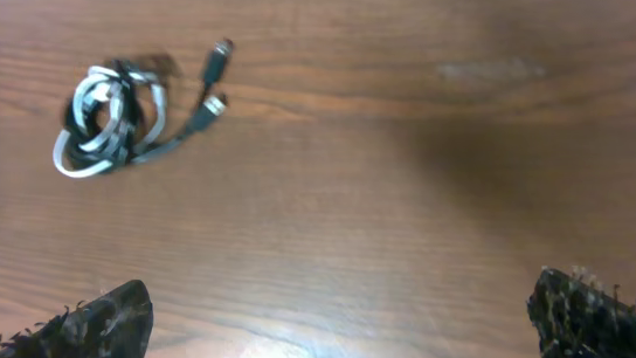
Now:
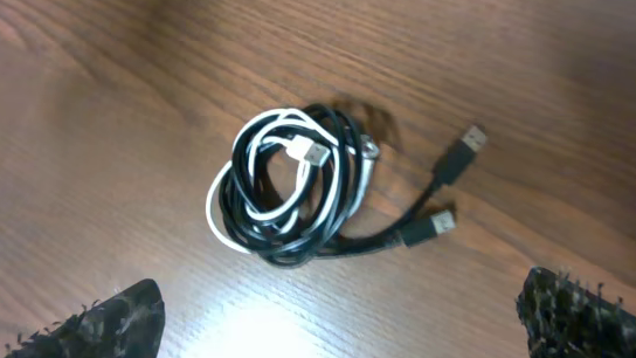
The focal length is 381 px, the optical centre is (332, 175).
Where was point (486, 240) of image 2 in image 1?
[249, 107]
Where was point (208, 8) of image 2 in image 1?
[32, 37]
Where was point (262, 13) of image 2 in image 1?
[70, 26]
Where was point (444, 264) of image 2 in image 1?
[227, 134]
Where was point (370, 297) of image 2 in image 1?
[185, 176]
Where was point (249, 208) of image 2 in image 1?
[81, 144]
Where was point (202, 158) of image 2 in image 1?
[51, 134]
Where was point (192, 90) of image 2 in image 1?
[33, 93]
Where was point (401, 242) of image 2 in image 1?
[194, 131]
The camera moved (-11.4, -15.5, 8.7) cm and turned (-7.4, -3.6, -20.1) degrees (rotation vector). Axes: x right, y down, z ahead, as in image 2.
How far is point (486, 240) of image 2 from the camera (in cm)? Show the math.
Match in image 1: (249, 107)
Lens distortion: small
Without the rotation = (249, 107) rotated by (7.4, 3.6, 20.1) degrees = (309, 35)
Shift in y = 35 − 240 = -205 px
Pixels from centre = 35 − 175 = -140 px
Depth = (focal length × move down − pixels from centre × move ahead) / shift = (381 × (-15.5) − (-140) × 8.7) / (-205) = (-5905.5 − (-1218)) / (-205) = -4687.5 / (-205) = 22.9 cm
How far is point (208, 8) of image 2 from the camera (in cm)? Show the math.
Match in image 1: (32, 37)
Lens distortion: small
Without the rotation = (32, 37) rotated by (7.4, 3.6, 20.1) degrees = (123, -110)
Shift in y = -110 − 8 = -118 px
Pixels from centre = -110 − 175 = -285 px
Depth = (focal length × move down − pixels from centre × move ahead) / shift = (381 × (-15.5) − (-285) × 8.7) / (-118) = (-5905.5 − (-2479.5)) / (-118) = -3426 / (-118) = 29.0 cm
